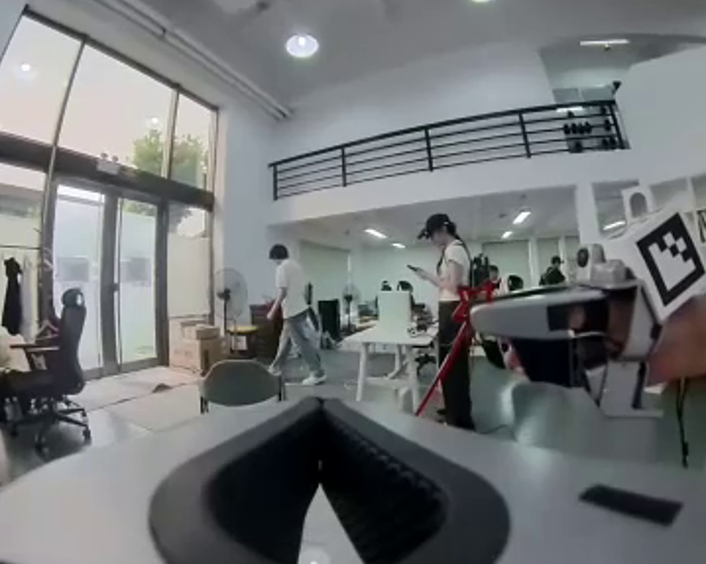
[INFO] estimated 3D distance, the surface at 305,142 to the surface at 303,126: 0.4 metres
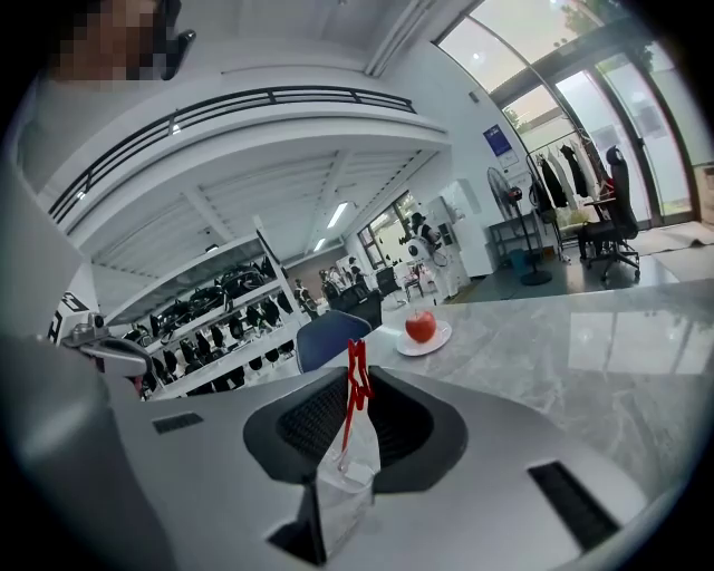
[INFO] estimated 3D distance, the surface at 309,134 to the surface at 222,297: 1.7 metres
